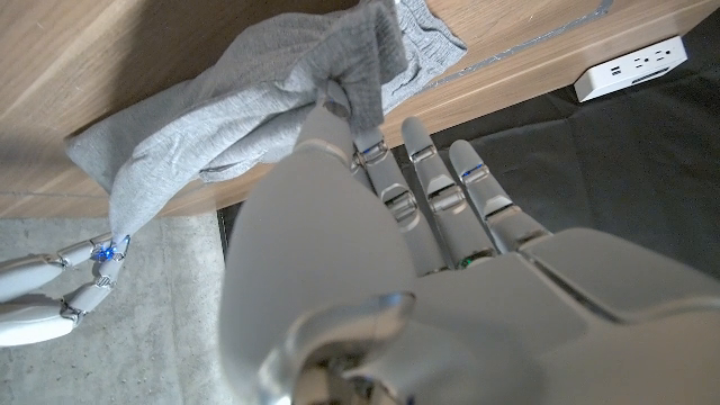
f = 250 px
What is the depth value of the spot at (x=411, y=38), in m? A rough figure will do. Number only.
0.31
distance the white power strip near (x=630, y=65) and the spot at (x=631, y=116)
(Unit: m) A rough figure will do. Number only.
0.11
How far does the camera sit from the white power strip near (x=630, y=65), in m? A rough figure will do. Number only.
0.49
